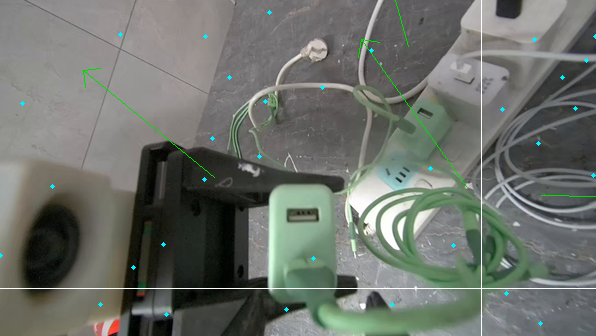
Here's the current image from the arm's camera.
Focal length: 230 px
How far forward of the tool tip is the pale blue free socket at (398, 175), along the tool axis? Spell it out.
fifteen centimetres

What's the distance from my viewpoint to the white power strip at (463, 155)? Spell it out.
twenty-one centimetres

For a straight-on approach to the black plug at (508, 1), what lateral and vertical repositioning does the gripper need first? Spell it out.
right thirteen centimetres and up eleven centimetres

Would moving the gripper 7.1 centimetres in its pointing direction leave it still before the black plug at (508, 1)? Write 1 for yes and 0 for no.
1

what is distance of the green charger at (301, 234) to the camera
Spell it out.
nine centimetres

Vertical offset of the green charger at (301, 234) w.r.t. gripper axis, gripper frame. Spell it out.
up three centimetres

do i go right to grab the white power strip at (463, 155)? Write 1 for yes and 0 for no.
1

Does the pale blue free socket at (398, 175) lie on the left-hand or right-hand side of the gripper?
right

